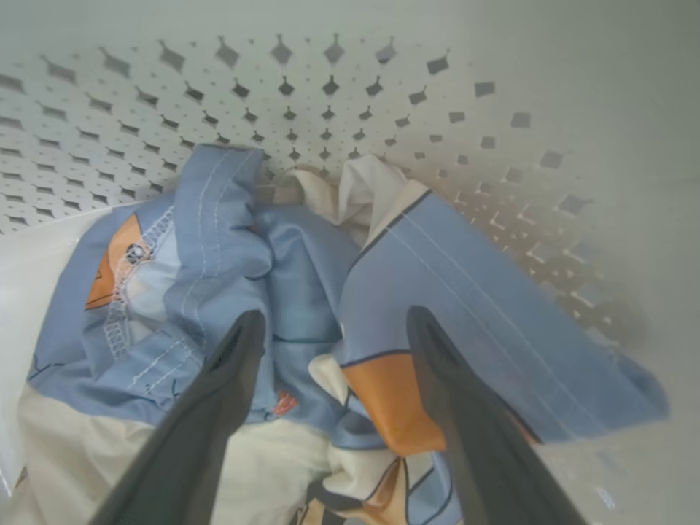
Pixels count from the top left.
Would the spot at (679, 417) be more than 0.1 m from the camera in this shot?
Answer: yes
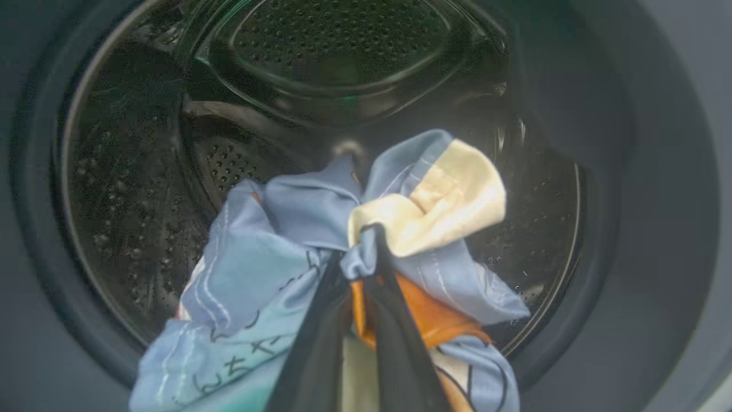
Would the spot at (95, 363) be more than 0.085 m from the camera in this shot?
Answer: yes
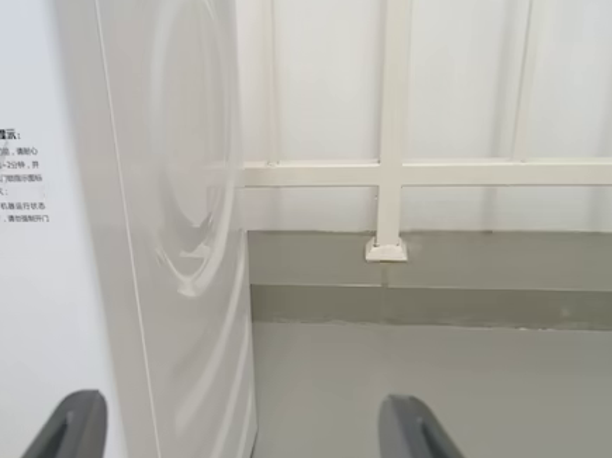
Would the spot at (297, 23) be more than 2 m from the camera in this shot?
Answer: no
